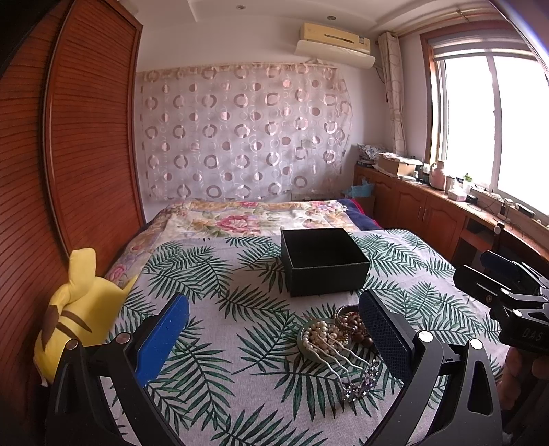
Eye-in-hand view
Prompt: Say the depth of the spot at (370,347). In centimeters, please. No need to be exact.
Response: 22 cm

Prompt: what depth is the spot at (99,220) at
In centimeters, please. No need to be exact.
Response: 75 cm

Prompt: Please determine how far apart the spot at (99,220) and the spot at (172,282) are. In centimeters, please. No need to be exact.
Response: 78 cm

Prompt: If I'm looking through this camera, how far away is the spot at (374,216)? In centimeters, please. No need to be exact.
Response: 196 cm

